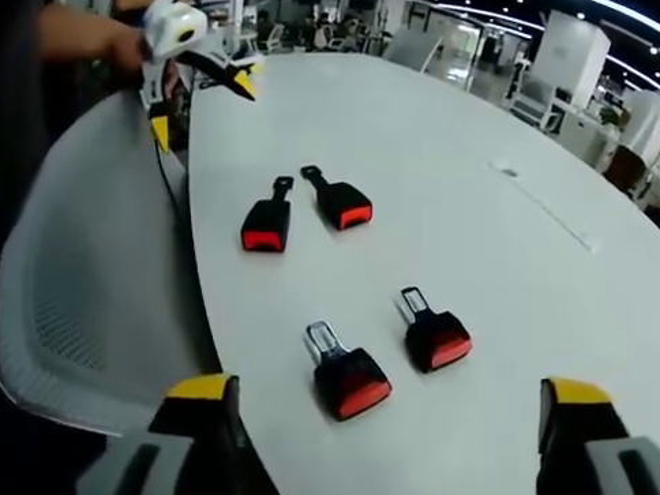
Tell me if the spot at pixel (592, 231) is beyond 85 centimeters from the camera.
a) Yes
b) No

b

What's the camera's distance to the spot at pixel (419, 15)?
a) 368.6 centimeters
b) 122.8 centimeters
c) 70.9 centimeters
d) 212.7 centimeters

a

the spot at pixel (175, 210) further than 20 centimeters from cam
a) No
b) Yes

b

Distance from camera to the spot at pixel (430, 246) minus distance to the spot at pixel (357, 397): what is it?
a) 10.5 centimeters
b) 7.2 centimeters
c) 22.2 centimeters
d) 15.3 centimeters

d

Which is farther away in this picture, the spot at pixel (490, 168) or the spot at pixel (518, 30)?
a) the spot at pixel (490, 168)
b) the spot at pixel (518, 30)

b

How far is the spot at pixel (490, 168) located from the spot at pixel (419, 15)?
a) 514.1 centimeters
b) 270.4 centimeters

a

